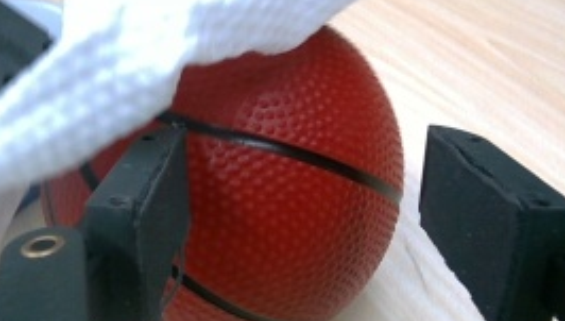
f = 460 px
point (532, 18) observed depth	11.4 inches
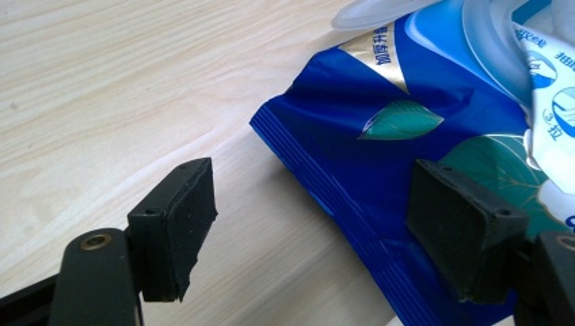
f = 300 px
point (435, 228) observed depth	3.2 inches
